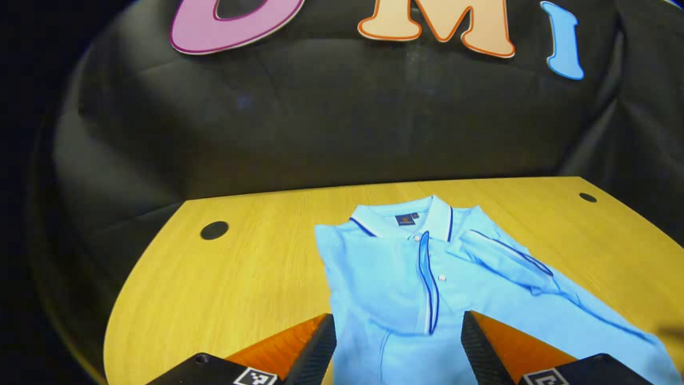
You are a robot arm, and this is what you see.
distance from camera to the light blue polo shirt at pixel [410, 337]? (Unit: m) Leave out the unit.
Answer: 0.189
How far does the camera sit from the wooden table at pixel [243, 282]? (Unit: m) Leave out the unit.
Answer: 0.283
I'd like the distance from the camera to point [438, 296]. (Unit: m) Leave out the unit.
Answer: 0.235
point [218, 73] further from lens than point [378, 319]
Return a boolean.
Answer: True
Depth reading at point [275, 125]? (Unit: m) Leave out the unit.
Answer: 0.446
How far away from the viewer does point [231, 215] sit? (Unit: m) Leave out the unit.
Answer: 0.455
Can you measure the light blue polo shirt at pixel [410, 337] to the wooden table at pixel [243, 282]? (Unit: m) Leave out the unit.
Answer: 0.208
